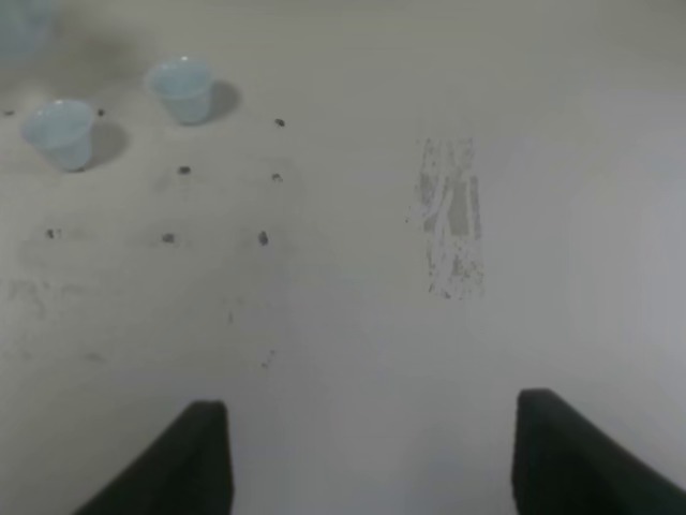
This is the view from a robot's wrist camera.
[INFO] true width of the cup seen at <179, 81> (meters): 0.056
